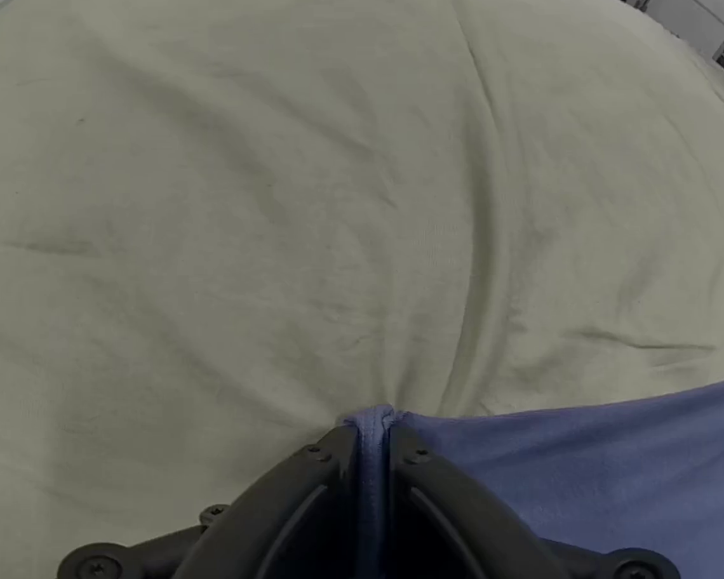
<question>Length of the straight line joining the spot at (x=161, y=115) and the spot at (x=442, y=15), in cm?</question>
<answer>That's roughly 21.4 cm.</answer>
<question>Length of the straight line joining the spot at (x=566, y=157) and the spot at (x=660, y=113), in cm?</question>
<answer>That's roughly 18.0 cm.</answer>
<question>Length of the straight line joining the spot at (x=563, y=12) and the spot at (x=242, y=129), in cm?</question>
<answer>That's roughly 40.4 cm.</answer>
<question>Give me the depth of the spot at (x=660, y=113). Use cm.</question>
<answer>Somewhere near 21.7 cm.</answer>
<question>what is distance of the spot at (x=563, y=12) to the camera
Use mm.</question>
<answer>Approximately 288 mm.</answer>
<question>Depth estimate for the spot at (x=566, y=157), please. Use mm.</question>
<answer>Somewhere near 164 mm.</answer>
